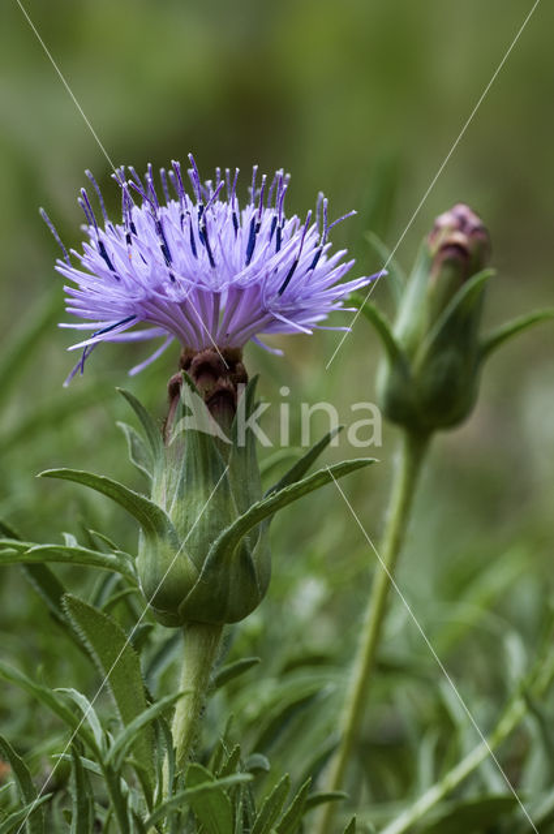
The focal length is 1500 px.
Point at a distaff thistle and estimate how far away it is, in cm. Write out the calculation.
Position in the image: (210, 323)
Edge pixels: (184, 761), (194, 167)
Size in the image = √((194 − 184)² + (761 − 167)²) = 594 px
Real size ≈ 7.1 cm
Depth = focal length × real size ÷ size in the image = 1500 × 7.1 ÷ 594 = 17.9 cm
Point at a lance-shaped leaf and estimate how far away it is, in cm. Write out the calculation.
Position in the image: (116, 670)
Edge pixels: (69, 594), (150, 787)
Size in the image = √((150 − 69)² + (787 − 594)²) = 209 px
Real size ≈ 2.4 cm
Depth = focal length × real size ÷ size in the image = 1500 × 2.4 ÷ 209 = 17.2 cm
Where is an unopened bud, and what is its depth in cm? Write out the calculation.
Position in the image: (439, 329)
Edge pixels: (419, 430), (463, 203)
Size in the image = √((463 − 419)² + (430 − 203)²) = 231 px
Real size ≈ 3.5 cm
Depth = focal length × real size ÷ size in the image = 1500 × 3.5 ÷ 231 = 22.7 cm
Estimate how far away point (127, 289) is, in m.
0.179
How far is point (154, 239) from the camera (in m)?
0.180
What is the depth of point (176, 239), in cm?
17.8
